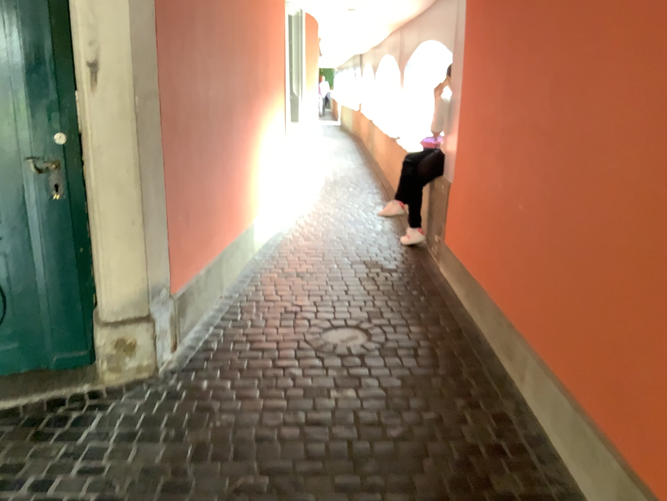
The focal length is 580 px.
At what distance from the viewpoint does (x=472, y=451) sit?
220 cm

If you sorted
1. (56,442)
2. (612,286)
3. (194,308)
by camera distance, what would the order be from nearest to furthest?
(612,286)
(56,442)
(194,308)

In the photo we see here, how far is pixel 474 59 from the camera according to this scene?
3525 mm

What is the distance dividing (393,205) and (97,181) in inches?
111

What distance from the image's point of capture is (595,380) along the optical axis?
195 centimetres

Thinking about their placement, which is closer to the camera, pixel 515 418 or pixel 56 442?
pixel 56 442

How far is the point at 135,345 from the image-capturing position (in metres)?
2.56

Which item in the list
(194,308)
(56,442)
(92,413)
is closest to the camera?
(56,442)

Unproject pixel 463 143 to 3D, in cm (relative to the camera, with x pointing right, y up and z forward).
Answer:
(85, 70, 378)

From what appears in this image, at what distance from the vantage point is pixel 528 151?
2.59m

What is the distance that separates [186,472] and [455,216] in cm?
252

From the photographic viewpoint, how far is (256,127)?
4376mm

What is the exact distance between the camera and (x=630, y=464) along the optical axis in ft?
5.70

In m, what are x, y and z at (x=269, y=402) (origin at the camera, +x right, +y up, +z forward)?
(-0.28, -0.66, 2.51)

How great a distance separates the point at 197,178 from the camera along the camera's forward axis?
3097mm

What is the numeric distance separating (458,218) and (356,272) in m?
0.85

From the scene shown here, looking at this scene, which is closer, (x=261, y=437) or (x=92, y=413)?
(x=261, y=437)

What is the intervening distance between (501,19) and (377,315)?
1.74 meters

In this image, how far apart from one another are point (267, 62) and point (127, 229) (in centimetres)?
256

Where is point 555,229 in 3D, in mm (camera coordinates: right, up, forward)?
(872, 81, 2284)

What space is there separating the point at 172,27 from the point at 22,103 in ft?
2.42

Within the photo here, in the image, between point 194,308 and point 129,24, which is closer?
point 129,24

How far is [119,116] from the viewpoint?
2309 mm
